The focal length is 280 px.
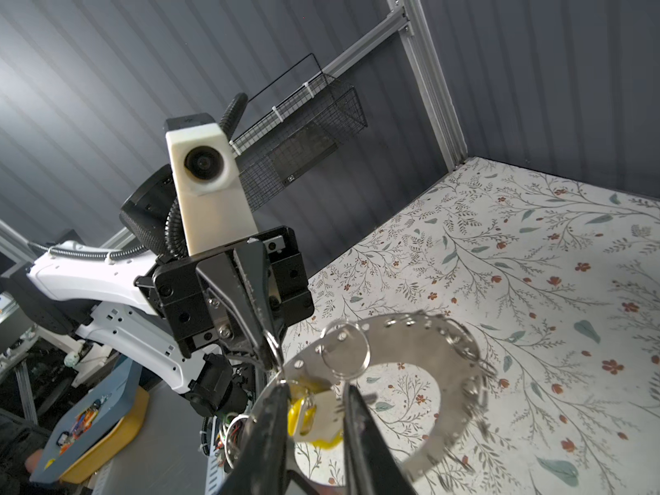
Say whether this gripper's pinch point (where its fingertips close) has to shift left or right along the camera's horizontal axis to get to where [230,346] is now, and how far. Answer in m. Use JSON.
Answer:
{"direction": "left", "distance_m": 0.058}

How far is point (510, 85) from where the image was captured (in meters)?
0.559

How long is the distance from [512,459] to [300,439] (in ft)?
1.090

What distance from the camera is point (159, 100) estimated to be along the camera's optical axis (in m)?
0.580

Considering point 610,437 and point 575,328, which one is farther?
point 575,328

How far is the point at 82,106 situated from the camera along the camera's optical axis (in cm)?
54.6

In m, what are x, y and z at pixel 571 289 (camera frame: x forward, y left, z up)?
(0.414, -0.340, -0.055)

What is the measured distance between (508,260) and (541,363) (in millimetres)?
176

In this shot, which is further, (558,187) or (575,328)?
(558,187)

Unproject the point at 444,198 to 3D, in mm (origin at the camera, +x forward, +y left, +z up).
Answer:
(708, -282, 115)

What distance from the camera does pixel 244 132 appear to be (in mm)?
637

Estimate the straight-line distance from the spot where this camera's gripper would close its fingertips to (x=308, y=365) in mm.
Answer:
27

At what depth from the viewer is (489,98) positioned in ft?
2.043

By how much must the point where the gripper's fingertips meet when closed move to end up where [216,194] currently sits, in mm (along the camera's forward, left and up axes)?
(79, 67, 81)

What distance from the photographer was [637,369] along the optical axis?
1.068ft

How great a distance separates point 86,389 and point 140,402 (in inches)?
24.13

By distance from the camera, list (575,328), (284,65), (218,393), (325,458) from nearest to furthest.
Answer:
(575,328) < (325,458) < (218,393) < (284,65)

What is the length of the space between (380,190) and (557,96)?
41.6 cm

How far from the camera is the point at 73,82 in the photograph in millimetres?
528

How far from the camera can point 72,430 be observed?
2.408 ft

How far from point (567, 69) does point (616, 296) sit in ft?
1.085

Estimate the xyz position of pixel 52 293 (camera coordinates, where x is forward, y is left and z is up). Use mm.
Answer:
(355, 376, -59)

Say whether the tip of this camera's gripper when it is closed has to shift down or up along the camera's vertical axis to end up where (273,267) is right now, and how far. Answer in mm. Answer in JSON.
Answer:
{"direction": "up", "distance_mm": 35}

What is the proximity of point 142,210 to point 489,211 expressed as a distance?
61.8 centimetres

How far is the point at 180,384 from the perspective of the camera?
1.537 ft

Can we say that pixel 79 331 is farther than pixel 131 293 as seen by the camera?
Yes

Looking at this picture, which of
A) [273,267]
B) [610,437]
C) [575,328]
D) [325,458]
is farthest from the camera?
[325,458]
